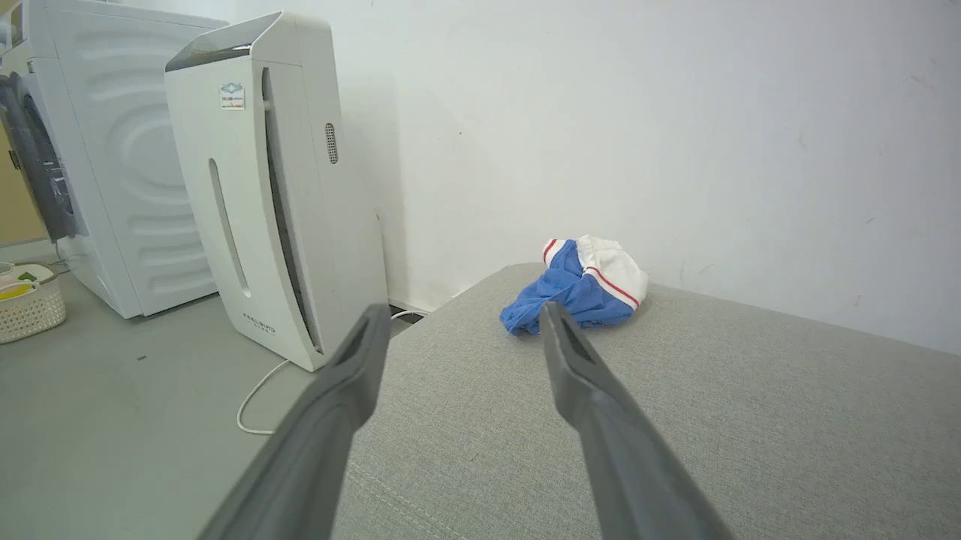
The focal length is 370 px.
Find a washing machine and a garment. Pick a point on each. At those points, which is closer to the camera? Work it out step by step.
Washing machine: at (88, 49), depth ≈ 87.9 cm
Garment: at (591, 280), depth ≈ 40.7 cm
Comparison: 40.7 < 87.9
Answer: garment
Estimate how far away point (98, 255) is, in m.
1.042
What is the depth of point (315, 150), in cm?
78.4
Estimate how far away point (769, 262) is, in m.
0.615
